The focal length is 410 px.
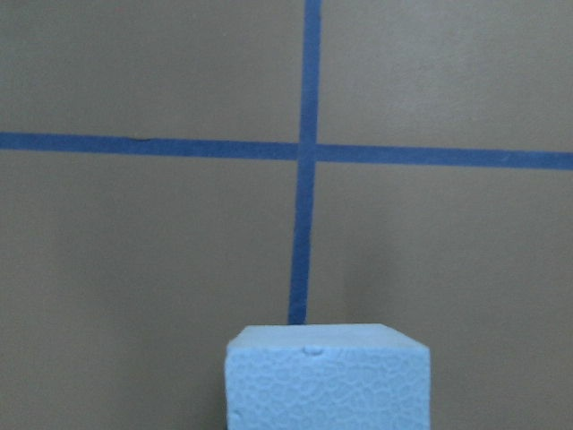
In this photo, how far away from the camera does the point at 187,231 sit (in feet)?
0.801

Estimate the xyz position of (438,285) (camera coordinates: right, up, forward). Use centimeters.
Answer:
(8.8, -4.2, 24.0)

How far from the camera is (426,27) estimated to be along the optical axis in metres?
0.253

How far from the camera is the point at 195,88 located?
25.1 cm

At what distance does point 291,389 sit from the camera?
0.114 m

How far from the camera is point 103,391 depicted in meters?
0.237

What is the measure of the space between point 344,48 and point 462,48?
72 millimetres

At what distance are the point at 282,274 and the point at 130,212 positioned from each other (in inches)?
3.84

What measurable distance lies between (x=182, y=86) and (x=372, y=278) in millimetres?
162

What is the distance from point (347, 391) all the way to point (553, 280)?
187mm

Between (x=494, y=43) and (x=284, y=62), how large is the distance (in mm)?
129

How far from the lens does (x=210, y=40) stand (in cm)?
25.3

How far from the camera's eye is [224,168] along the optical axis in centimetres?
24.7

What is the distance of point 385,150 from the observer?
24.7 centimetres

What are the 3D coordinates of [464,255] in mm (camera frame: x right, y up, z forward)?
(104, -25, 241)

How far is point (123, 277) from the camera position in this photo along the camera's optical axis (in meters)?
0.242

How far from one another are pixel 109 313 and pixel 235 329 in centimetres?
7.4

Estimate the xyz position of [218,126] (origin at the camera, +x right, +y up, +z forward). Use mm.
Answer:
(-41, 52, 248)
